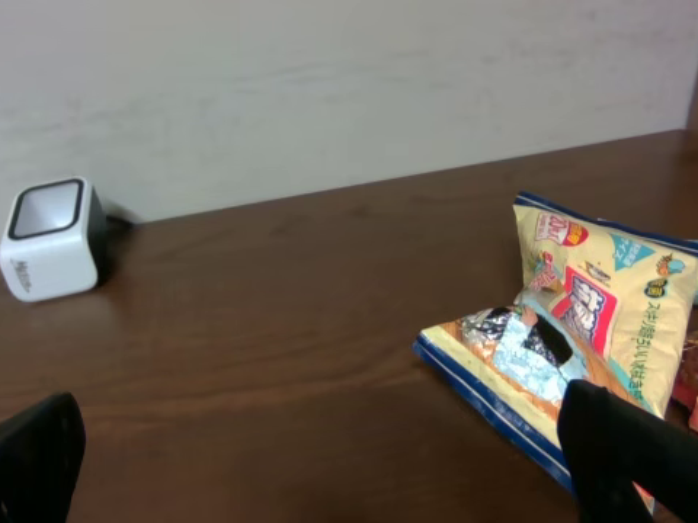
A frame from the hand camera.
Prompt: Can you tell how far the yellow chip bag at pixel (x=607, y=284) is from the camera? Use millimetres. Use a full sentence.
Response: The yellow chip bag at pixel (x=607, y=284) lies at roughly 333 millimetres from the camera.

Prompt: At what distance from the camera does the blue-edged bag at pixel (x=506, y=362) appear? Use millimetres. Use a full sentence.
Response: The camera sees the blue-edged bag at pixel (x=506, y=362) at a depth of 258 millimetres.

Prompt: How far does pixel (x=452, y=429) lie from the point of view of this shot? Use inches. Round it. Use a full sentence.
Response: Pixel (x=452, y=429) has a depth from the camera of 11 inches.

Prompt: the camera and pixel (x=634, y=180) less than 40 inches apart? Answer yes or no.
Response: yes

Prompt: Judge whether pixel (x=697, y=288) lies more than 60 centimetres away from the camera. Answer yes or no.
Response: no

